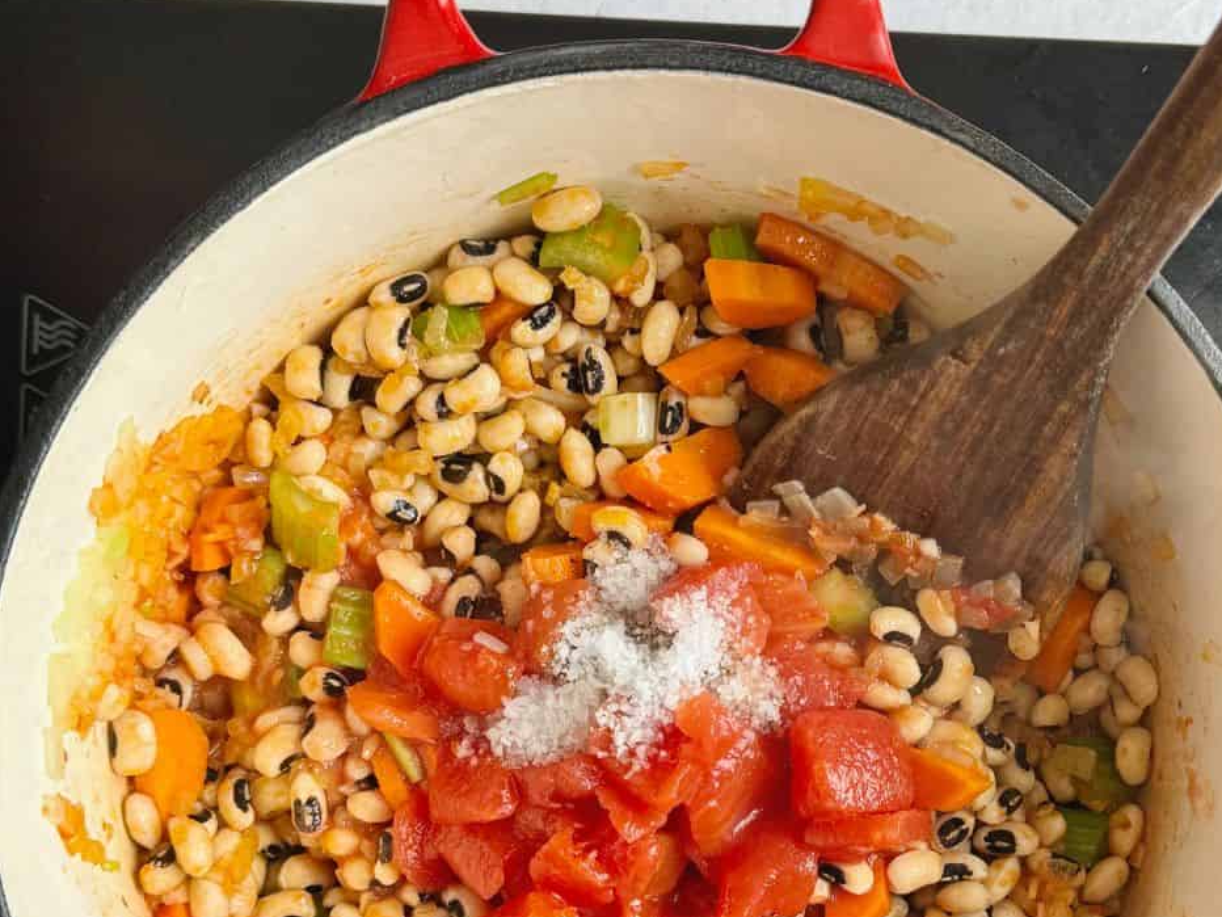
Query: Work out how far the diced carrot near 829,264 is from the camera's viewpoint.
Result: Around 0.474 m.
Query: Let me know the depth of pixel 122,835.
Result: Around 0.469 m.
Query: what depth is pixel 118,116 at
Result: Around 0.495 m.
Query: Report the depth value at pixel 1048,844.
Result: Around 0.474 m.
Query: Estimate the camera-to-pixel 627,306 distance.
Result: Around 0.480 m.
